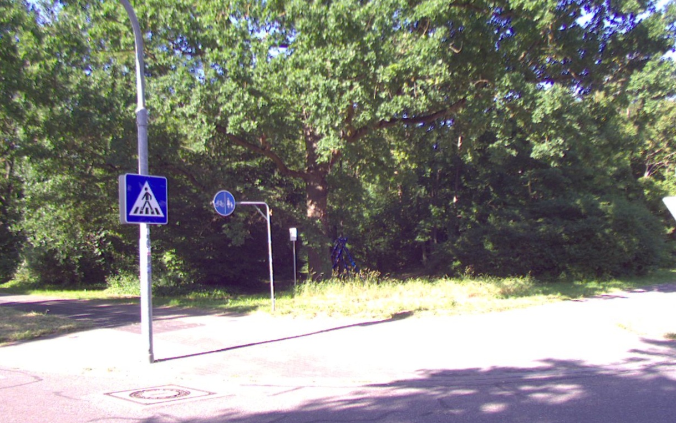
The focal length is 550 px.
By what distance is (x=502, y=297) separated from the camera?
60.3ft

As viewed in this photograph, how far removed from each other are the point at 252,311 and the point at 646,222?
21.5m

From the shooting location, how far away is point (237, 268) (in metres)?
22.3

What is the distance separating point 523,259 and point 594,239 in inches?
127

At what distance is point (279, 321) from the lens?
13255 millimetres

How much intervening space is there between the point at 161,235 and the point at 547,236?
17.8m

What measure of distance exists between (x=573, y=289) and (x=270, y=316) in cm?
1342

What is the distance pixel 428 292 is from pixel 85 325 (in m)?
11.0

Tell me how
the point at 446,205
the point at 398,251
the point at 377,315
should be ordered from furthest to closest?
the point at 398,251 > the point at 446,205 > the point at 377,315

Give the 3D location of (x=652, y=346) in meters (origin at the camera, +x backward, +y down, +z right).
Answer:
(-10.06, 2.31, 5.50)

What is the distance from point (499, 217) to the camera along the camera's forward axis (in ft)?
97.9

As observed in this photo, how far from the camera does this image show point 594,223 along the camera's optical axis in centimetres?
2780

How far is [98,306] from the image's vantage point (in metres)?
18.1

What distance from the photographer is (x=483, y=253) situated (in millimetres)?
27430

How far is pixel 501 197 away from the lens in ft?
109

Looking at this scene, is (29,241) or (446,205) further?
(446,205)

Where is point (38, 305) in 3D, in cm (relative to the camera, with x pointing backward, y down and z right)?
(-1884, 323, -1074)

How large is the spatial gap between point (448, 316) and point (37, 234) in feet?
65.7

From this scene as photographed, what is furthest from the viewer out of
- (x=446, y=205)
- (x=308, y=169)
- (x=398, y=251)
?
(x=398, y=251)

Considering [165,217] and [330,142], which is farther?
[330,142]

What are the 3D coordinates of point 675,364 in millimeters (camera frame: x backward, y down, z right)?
(-8503, 2215, 4969)

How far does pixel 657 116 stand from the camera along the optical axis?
17221mm

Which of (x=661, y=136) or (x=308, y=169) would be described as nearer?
(x=308, y=169)
